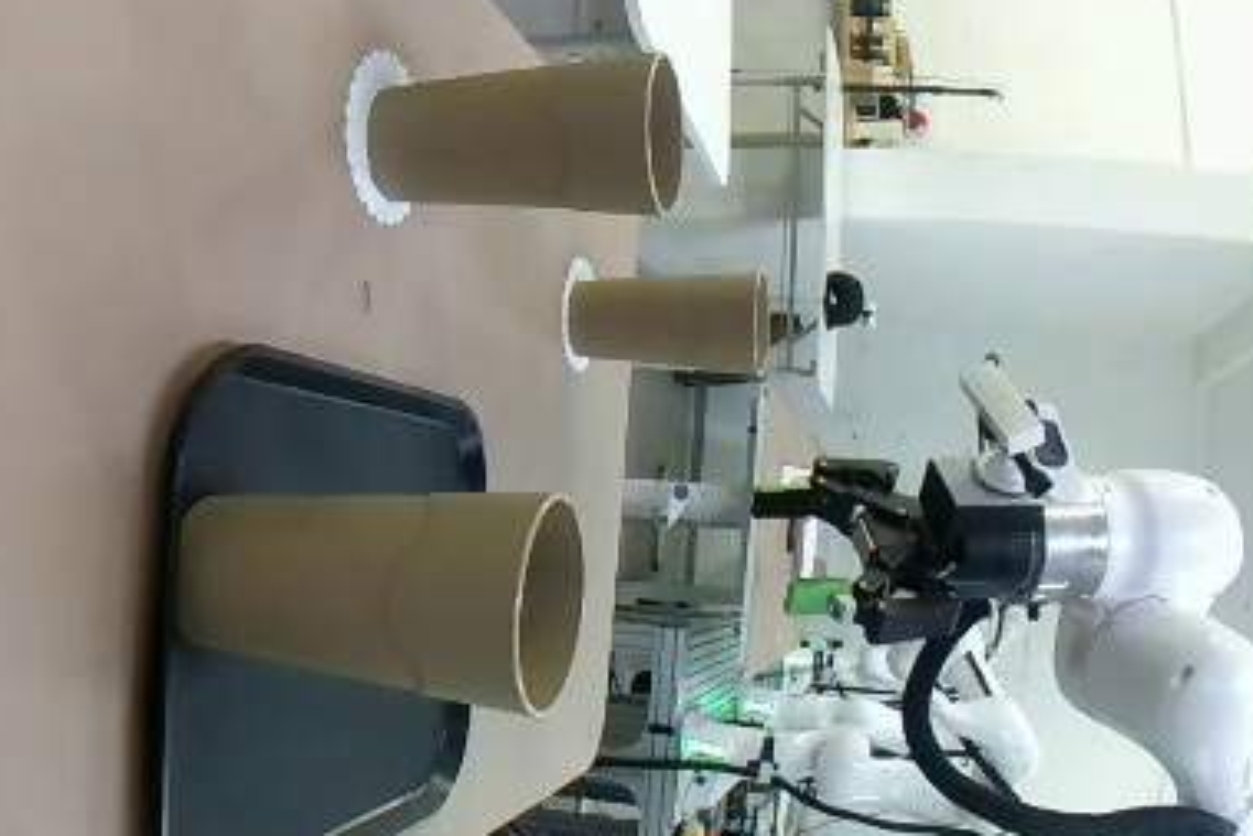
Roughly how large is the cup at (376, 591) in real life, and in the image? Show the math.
Physical span ≈ 16.7 cm
Edges: (179, 575), (581, 609)
Span in the image = sqrt((581 - 179)^2 + (609 - 575)^2) = 403 px
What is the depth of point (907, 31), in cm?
368.1
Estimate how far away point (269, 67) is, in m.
0.515
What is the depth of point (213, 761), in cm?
52.7
